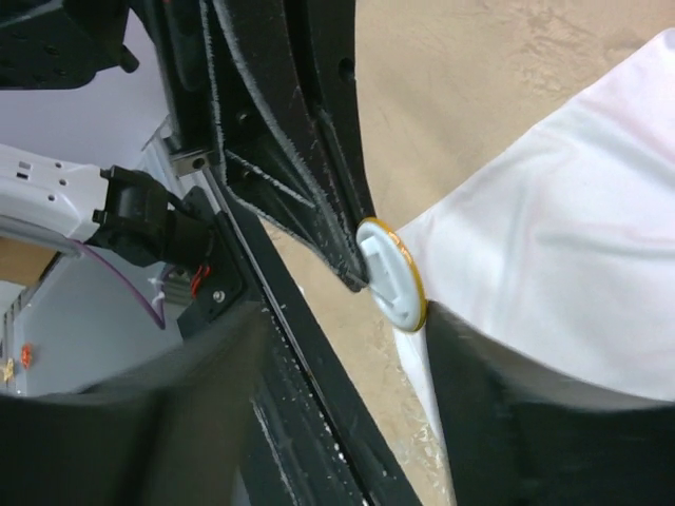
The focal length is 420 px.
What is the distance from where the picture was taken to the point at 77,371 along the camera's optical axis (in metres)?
0.632

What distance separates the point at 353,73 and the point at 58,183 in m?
0.343

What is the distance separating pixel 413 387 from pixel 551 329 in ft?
0.373

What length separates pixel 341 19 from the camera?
5.57 inches

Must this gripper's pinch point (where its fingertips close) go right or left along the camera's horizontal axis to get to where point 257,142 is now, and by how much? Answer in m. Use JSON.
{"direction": "left", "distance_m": 0.035}

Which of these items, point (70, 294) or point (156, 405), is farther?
point (70, 294)

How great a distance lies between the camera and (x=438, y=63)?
0.413 metres

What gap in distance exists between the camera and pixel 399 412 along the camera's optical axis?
0.341 m

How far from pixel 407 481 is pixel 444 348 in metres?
0.263

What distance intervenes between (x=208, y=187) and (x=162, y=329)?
0.649 ft

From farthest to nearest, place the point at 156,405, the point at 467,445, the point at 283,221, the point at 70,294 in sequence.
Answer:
1. the point at 70,294
2. the point at 283,221
3. the point at 467,445
4. the point at 156,405

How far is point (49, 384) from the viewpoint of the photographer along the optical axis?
26.36 inches

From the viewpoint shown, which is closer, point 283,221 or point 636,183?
point 283,221

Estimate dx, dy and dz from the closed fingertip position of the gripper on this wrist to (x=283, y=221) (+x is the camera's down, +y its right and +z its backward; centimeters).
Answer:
(-3.4, -2.6, -3.2)

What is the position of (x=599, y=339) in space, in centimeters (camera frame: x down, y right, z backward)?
(5.4, 16.9, -27.4)

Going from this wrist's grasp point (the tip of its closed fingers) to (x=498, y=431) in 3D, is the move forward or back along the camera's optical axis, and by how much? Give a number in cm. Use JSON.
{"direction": "back", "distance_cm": 7.9}

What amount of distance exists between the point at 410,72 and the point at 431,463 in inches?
14.55

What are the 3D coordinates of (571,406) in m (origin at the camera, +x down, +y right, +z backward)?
(0.017, 0.027, -0.048)

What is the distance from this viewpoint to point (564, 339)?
11.24 inches

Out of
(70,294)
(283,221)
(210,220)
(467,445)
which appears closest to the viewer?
(467,445)

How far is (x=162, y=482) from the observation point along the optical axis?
0.219 ft

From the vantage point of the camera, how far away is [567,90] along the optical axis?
1.093 ft

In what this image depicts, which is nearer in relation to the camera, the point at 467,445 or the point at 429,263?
the point at 467,445

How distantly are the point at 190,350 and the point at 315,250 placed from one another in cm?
8.7

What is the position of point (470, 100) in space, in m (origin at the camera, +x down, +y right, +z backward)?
(-0.147, 0.115, -0.381)

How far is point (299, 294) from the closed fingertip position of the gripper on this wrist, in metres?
0.290

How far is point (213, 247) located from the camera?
50.9 centimetres
